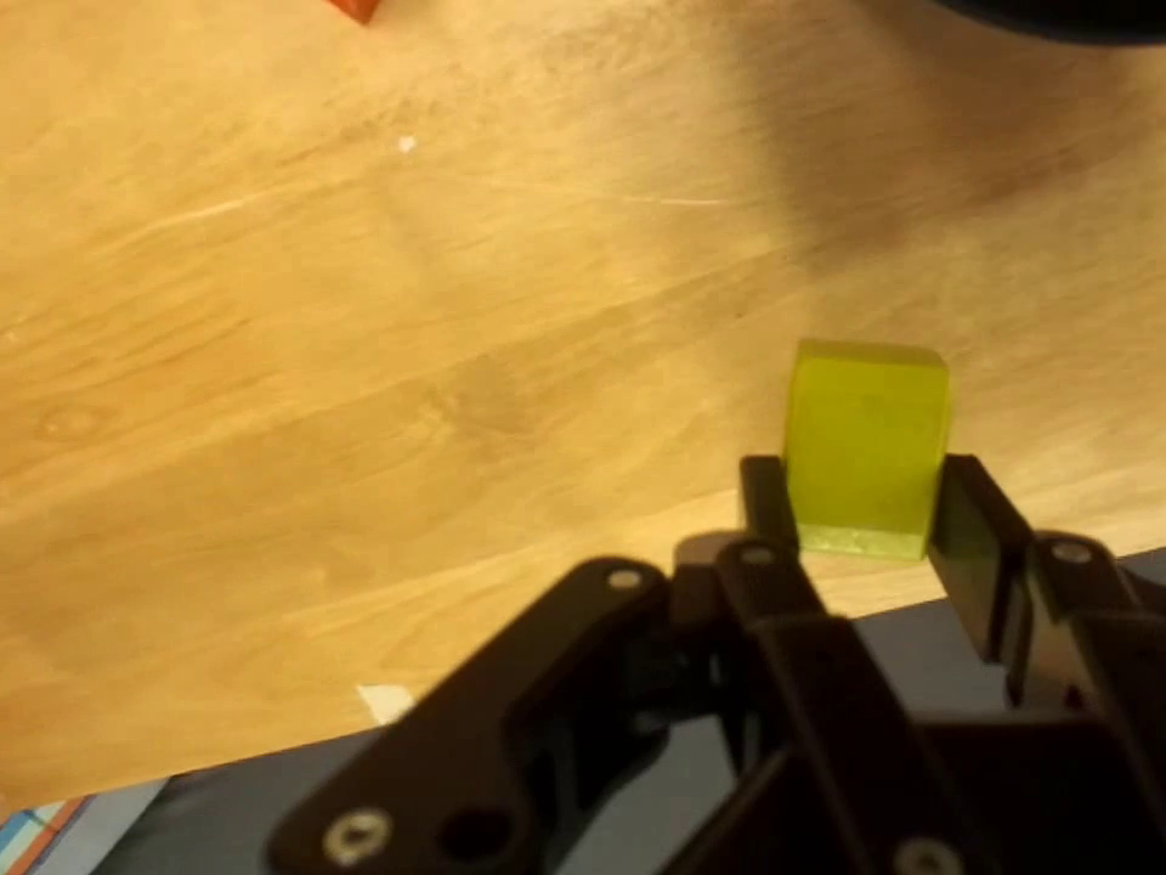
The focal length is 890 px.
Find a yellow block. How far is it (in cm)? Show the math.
Location: (867, 442)
Endpoints: (785, 443), (942, 457)
Size in pixels = √((942 − 785)² + (457 − 443)²) = 158 px
True size ≈ 2.8 cm
Depth = focal length × true size / size in pixels = 890 × 2.8 / 158 = 15.8 cm
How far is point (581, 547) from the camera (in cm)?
32.9
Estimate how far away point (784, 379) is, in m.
0.284
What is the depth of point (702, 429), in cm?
29.7
